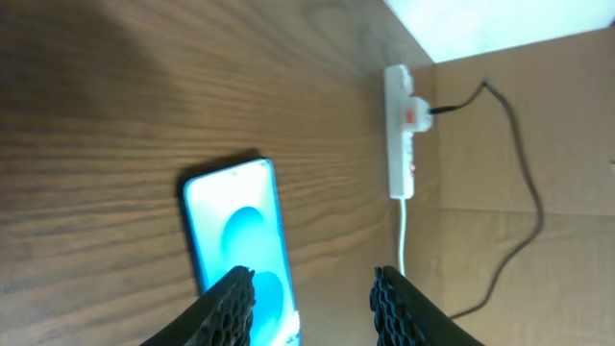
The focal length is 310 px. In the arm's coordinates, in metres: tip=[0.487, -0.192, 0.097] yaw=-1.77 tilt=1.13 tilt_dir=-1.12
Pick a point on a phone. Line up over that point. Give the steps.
Phone: at (229, 196)
Spot straight below the gripper: (127, 256)
Gap right in the image ≈ 0.054 m
Gap up in the image ≈ 0.030 m
Image right, in the arm's axes = (cos(yaw), sin(yaw)) = (cos(-1.77), sin(-1.77)) = (-0.198, -0.980)
Image up, in the arm's axes = (-sin(yaw), cos(yaw)) = (0.980, -0.198)
Move = gap right × image right + gap up × image up = 0.054 × (-0.198, -0.980) + 0.030 × (0.980, -0.198) = (0.019, -0.059) m
New position = tip + move = (0.487, -0.192) + (0.019, -0.059) = (0.506, -0.251) m
Length of the move = √(0.019² + (-0.059)²) = 0.062 m
Lined up before the move (within 0.02 m)? 0.062 ≥ 0.02, so no
